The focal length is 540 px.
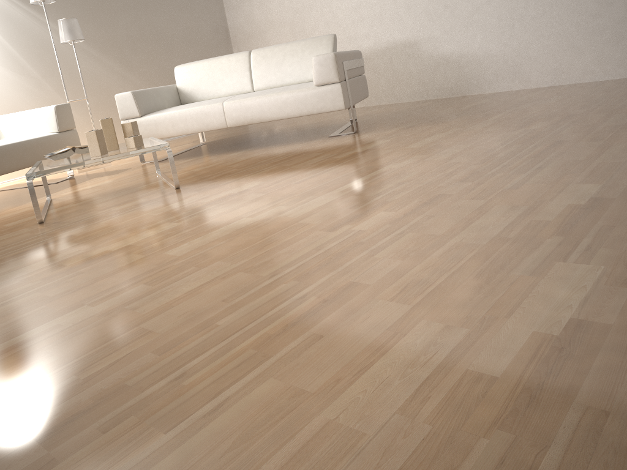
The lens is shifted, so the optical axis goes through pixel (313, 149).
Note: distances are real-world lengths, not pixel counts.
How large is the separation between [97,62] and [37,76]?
2.04 ft

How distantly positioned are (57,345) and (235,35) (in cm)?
586

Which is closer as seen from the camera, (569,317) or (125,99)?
(569,317)

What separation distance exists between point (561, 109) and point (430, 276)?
7.71 feet

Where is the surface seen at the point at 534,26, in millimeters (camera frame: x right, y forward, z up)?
(1802, 4378, 1007)

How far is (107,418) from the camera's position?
34.8 inches

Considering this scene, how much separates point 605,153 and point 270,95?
2.27 m

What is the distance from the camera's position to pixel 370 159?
106 inches

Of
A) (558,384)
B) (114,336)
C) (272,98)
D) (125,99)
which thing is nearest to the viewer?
(558,384)

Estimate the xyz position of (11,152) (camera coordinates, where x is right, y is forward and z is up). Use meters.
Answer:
(-2.00, 3.55, -0.02)

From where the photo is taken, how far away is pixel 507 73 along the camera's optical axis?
182 inches

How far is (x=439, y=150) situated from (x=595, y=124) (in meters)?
0.73

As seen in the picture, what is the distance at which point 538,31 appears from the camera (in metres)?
4.37

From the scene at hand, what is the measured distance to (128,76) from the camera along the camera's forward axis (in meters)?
5.74

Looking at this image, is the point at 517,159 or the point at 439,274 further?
the point at 517,159

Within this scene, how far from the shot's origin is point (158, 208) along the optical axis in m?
2.47

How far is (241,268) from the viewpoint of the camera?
57.8 inches

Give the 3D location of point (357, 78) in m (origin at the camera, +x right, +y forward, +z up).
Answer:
(0.34, 4.10, 0.54)

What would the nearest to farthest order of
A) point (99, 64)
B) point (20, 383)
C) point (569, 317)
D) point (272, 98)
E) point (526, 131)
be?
point (569, 317), point (20, 383), point (526, 131), point (272, 98), point (99, 64)

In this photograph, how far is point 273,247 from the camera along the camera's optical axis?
1.60 metres

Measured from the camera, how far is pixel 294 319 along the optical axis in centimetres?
111

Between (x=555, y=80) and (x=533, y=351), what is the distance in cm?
398

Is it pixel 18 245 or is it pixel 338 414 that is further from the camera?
pixel 18 245
